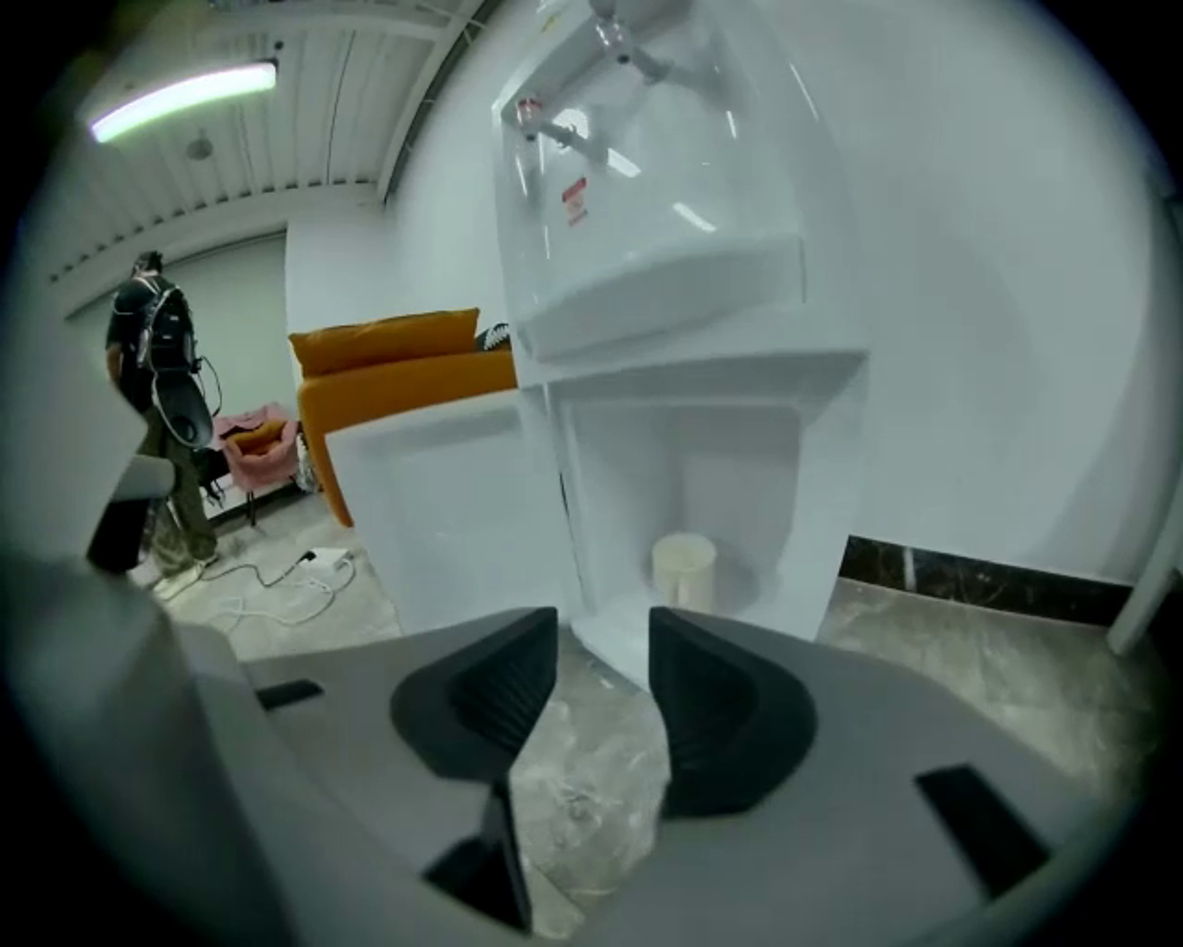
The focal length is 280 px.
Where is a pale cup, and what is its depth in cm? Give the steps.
Position in the image: (686, 566)
Edge pixels: (653, 573), (714, 573)
Span in pixels = 714 − 653 = 61 px
True span ≈ 7.4 cm
Depth = focal length × true span ÷ span in pixels = 280 × 7.4 ÷ 61 = 34.0 cm
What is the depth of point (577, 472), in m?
0.33
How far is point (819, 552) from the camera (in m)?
0.16
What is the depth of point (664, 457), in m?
0.40
